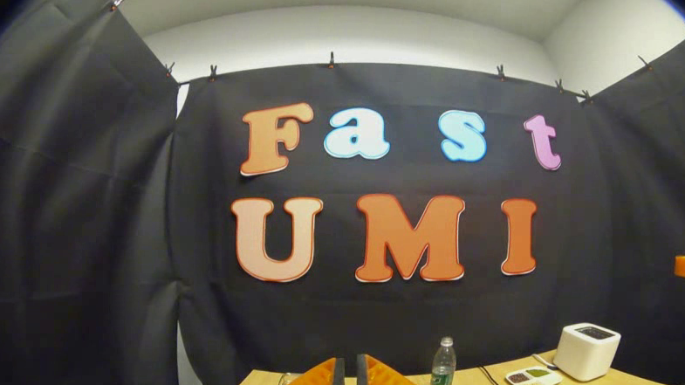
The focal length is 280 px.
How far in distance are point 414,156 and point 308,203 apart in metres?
0.41

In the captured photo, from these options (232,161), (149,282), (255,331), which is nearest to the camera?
(149,282)

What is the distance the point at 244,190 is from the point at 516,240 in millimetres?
992

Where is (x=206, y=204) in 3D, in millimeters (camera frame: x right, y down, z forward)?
(-524, 43, 983)

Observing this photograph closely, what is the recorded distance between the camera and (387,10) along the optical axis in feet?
4.44

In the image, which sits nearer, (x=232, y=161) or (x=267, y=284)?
(x=267, y=284)

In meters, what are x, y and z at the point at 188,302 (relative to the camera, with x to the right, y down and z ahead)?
(-0.569, 0.441, 0.834)

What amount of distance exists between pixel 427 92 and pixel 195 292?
125.0 centimetres

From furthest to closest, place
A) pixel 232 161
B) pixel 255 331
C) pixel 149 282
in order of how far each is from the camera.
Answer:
pixel 232 161 → pixel 255 331 → pixel 149 282

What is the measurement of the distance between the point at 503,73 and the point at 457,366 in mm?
1405

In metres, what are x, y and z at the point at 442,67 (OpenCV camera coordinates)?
(0.434, -0.637, 1.063)

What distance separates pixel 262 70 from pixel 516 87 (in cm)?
114.3

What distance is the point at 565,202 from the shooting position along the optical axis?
0.85 metres

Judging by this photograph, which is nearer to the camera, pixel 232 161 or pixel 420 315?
pixel 420 315

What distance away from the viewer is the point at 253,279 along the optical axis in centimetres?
87.5

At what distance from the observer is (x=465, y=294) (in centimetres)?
80.1

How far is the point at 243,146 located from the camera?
39.61 inches

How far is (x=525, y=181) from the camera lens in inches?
34.82

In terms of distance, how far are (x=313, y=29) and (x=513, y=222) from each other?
143.2cm

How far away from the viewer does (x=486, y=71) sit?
1.11 metres

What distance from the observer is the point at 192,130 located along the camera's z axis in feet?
3.40

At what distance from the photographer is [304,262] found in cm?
86.7
